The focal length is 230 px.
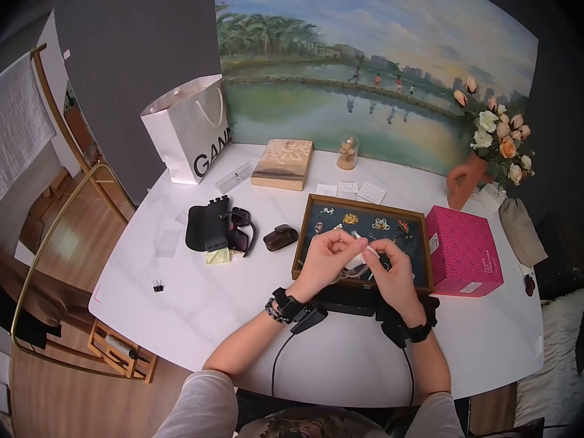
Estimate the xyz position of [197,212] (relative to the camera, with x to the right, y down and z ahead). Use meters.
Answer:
(-0.284, -0.020, 0.634)

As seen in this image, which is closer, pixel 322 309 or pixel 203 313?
pixel 322 309

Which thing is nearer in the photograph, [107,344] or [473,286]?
[473,286]

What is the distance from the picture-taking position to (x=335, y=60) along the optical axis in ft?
1.938

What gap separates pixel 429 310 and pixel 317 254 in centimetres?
35.2

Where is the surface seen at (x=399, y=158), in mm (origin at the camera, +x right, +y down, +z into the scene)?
(431, -245, 806)

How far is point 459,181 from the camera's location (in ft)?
2.061

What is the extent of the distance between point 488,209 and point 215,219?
1.057m

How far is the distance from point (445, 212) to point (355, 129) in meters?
0.444

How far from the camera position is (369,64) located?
1.874 feet

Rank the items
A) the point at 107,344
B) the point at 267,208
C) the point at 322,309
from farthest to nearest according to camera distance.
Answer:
the point at 107,344, the point at 267,208, the point at 322,309

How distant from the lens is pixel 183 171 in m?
0.724

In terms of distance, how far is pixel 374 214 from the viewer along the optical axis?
632mm

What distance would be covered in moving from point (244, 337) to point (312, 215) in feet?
1.250

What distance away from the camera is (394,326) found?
0.342 m

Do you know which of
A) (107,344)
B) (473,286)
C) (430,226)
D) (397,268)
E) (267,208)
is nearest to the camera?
(397,268)

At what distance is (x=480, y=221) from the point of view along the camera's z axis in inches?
19.89

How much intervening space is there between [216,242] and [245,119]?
52.9cm

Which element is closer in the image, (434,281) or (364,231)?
(434,281)

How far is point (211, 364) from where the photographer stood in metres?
0.337

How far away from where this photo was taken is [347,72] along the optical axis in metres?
0.610

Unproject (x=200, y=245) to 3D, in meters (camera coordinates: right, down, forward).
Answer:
(-0.249, 0.070, 0.575)

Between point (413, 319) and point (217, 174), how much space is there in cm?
73.9
